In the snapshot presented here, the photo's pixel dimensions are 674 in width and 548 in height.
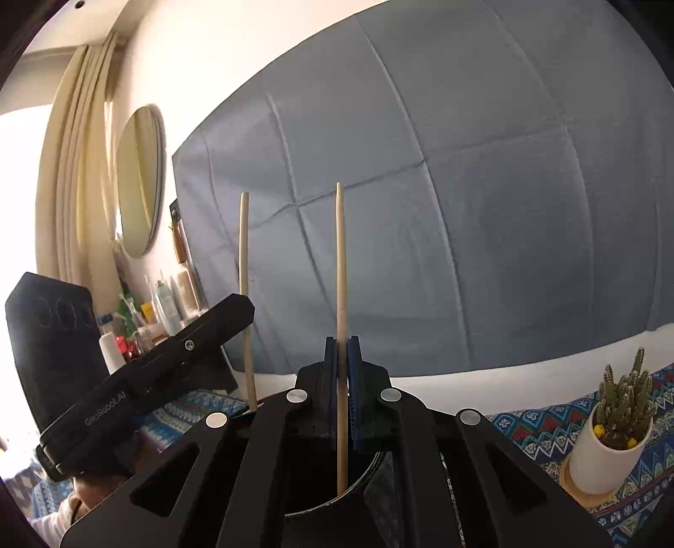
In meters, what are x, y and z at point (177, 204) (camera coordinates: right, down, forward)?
(-0.426, -0.206, 0.584)

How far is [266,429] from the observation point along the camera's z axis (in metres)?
0.061

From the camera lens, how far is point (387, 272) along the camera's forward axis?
35.8 centimetres

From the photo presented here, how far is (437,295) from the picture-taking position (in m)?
0.333

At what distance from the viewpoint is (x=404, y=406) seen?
7.1cm

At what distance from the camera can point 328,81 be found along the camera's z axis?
0.317m

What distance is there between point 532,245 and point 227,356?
708 millimetres

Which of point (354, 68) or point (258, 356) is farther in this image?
point (258, 356)

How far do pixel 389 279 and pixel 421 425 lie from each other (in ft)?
1.000

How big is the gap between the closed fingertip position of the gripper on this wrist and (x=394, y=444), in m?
0.068

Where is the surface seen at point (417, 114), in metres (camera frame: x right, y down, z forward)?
(0.107, -0.218, 0.278)

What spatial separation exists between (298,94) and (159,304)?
704mm

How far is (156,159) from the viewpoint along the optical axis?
1.898ft

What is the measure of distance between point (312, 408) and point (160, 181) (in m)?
0.810

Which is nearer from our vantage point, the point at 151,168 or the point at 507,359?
the point at 507,359

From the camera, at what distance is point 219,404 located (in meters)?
0.449

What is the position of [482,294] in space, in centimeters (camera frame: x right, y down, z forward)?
(19.3, 1.9, 30.2)

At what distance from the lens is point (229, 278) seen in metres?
0.537

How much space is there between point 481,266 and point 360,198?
187 mm

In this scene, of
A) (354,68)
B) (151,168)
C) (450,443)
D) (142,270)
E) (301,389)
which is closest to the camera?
(450,443)

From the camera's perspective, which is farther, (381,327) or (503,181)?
(381,327)

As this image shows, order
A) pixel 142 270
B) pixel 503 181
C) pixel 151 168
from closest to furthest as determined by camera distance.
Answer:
pixel 503 181 < pixel 151 168 < pixel 142 270

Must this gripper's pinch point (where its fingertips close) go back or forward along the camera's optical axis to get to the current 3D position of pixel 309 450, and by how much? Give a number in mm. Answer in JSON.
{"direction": "back", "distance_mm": 64}

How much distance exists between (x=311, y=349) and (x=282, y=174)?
1.035ft

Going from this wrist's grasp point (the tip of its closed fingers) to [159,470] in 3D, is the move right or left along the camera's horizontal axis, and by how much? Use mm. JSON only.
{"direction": "left", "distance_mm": 46}

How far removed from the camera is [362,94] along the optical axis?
0.992 feet

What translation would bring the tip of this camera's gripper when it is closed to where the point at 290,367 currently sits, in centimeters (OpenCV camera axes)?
(-9.6, 14.4, 38.6)
